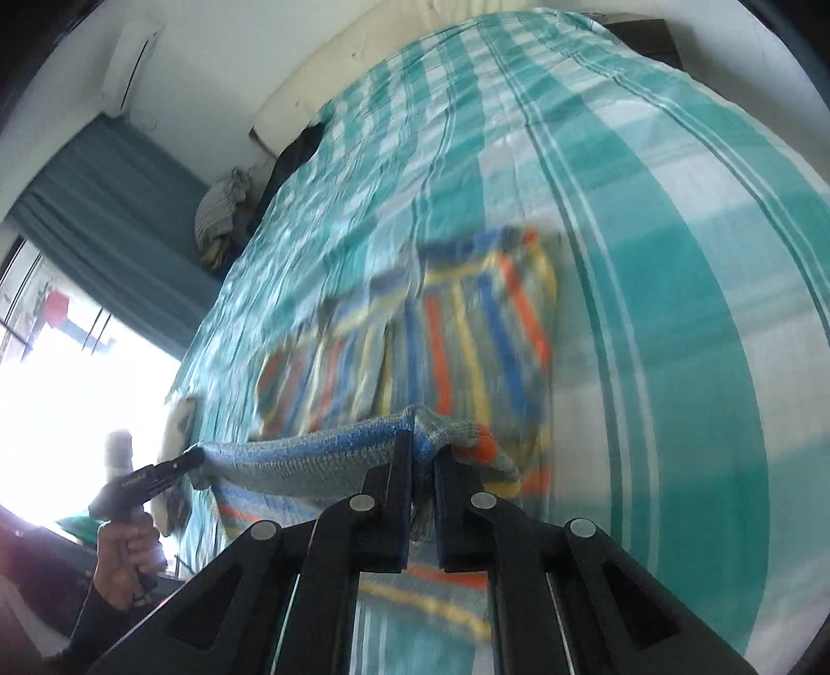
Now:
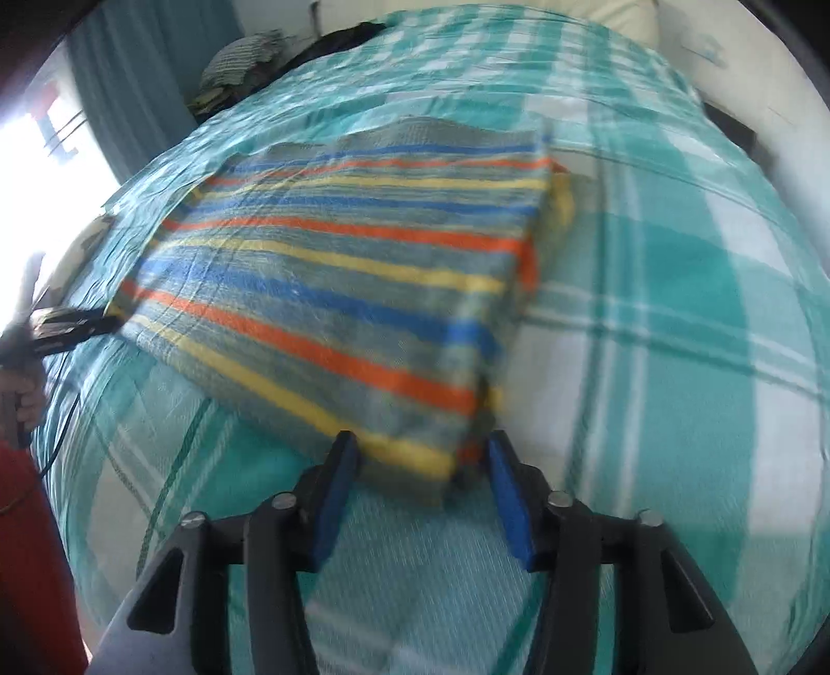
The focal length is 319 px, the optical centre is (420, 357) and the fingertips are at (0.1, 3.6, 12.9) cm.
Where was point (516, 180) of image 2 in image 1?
[509, 275]
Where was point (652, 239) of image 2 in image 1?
[622, 261]
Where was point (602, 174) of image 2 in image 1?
[566, 218]
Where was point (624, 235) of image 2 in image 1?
[600, 272]
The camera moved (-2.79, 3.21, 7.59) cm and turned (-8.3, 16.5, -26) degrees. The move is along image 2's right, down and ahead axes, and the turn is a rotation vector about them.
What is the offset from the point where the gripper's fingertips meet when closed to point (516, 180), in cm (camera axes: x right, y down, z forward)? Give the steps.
Match in image 1: (509, 275)
Lens distortion: too large to triangulate
Estimated depth ≈ 17.4 cm
Right of the camera ≈ 6.1 cm
Down from the camera ≈ -11.2 cm
From the fingertips = (right, down, depth) − fingertips = (6.1, -11.2, 17.4) − (0.1, 3.6, 12.9) = (6.0, -14.8, 4.5) cm
Between the fingers? no
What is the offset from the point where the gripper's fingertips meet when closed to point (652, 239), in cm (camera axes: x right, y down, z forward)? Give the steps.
Match in image 1: (622, 261)
Lens distortion: too large to triangulate
Estimated depth ≈ 14.3 cm
Right of the camera ≈ 13.8 cm
Down from the camera ≈ -7.0 cm
From the fingertips = (right, down, depth) − fingertips = (13.8, -7.0, 14.3) − (0.1, 3.6, 12.9) = (13.7, -10.6, 1.4) cm
Between the fingers? no
